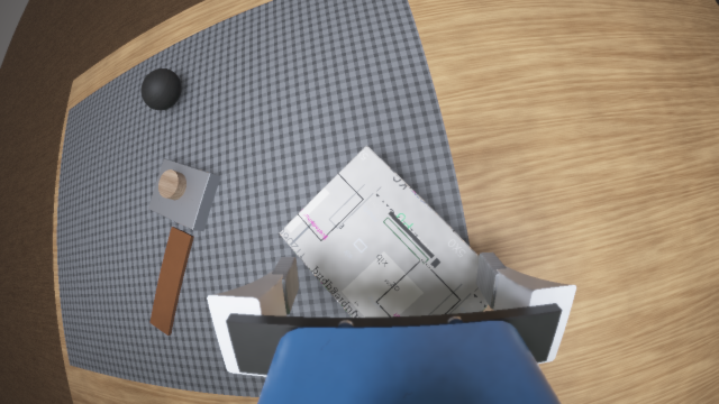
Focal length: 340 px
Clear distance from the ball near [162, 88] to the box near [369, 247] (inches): 7.4
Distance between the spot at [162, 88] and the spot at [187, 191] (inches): 4.1
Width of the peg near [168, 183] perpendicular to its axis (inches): 1.0
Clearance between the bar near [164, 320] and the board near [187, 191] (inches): 0.3
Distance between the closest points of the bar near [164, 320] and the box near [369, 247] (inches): 4.1
